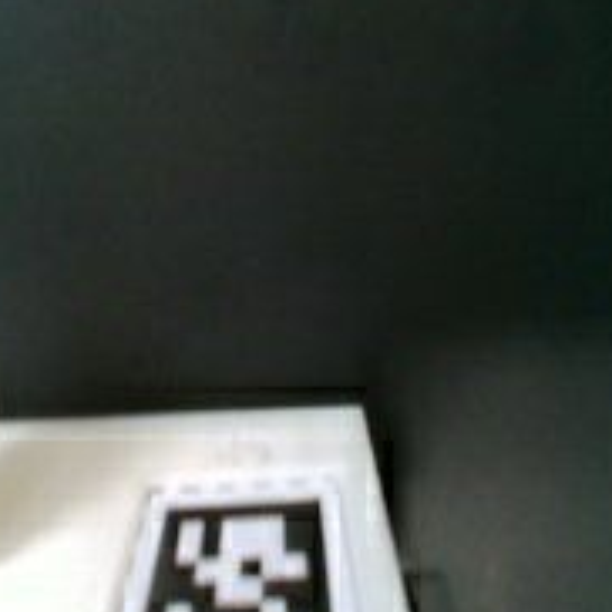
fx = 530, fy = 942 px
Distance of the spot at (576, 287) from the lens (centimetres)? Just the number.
9.8

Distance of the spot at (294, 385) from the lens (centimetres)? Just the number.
9.8

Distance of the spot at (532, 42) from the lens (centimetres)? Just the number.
9.1

